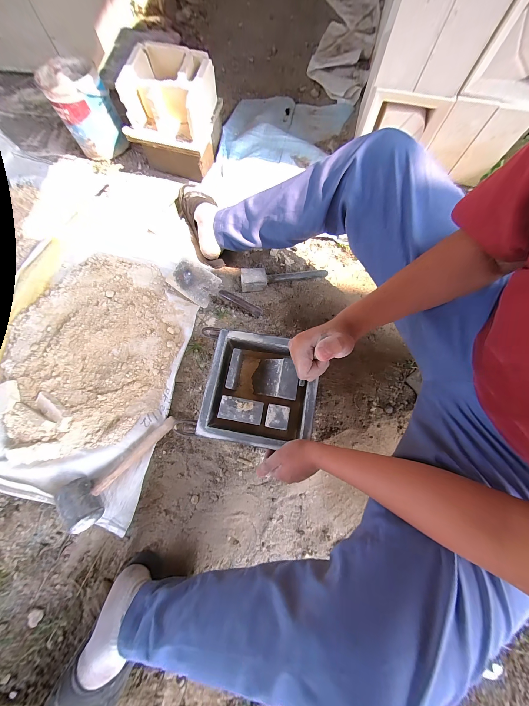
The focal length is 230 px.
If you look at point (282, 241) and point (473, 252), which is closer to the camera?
point (473, 252)

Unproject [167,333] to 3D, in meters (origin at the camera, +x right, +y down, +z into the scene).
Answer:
(-0.274, -0.056, 0.656)

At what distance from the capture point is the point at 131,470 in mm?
555

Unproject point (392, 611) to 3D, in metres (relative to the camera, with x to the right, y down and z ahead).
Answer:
(0.148, 0.298, 0.269)

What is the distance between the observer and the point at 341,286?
71.5 cm

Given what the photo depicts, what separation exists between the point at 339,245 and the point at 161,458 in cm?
80.3

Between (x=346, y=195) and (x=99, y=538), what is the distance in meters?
0.90

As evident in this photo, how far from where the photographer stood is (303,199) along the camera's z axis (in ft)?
1.67

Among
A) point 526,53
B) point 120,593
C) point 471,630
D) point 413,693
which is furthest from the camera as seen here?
point 526,53

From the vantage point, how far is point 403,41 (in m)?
0.58

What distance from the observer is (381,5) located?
1.09 meters

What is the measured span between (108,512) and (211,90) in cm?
115.7

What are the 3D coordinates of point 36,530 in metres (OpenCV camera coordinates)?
(-0.529, 0.412, 0.541)

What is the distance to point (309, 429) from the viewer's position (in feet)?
1.62

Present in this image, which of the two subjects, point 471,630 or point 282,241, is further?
point 282,241

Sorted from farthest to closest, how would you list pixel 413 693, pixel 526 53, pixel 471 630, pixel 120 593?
pixel 526 53, pixel 120 593, pixel 471 630, pixel 413 693

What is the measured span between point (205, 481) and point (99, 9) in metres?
1.61

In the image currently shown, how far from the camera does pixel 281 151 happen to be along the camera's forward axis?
0.82 meters

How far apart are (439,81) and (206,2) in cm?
110.4

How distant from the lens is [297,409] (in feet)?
1.91

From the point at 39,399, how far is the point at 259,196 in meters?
0.73

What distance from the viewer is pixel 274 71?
894 mm

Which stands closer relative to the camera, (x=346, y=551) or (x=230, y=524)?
(x=346, y=551)
